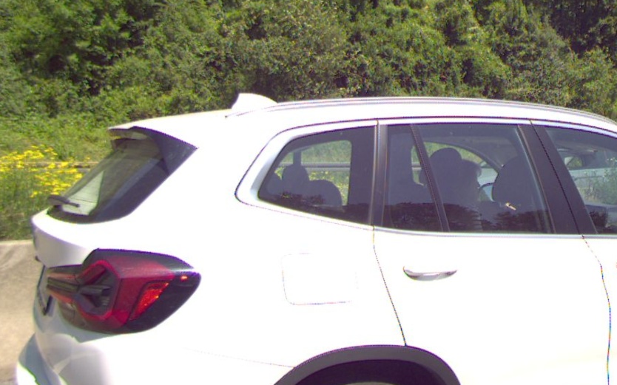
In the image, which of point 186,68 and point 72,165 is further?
point 186,68

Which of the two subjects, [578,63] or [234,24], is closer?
[234,24]

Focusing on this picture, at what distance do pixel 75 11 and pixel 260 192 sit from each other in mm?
30183

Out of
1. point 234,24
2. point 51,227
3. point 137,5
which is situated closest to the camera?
point 51,227

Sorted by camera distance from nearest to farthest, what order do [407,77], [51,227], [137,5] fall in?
[51,227] → [137,5] → [407,77]

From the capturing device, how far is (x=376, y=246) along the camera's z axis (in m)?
2.61

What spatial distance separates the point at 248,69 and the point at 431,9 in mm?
15413

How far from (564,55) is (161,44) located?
22308 millimetres

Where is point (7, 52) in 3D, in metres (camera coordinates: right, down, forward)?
(-12.46, -5.70, 32.68)

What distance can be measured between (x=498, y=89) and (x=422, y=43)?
17.3 feet

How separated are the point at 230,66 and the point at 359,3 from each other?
819 centimetres

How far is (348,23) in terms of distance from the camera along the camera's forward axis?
3781cm

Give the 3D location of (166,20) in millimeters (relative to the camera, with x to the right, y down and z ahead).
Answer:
(-6429, -7689, 34774)

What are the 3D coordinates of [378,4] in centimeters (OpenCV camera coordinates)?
(403, -1036, 4128)

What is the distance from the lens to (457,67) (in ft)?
132

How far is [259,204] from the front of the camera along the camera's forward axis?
136 inches

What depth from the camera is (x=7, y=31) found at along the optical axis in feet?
106

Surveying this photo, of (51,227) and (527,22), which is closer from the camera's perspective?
(51,227)

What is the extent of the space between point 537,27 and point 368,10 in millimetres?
11155

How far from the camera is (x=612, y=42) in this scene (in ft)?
153

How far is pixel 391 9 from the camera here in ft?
134

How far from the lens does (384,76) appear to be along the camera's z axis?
37.9 meters

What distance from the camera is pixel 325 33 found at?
112 feet
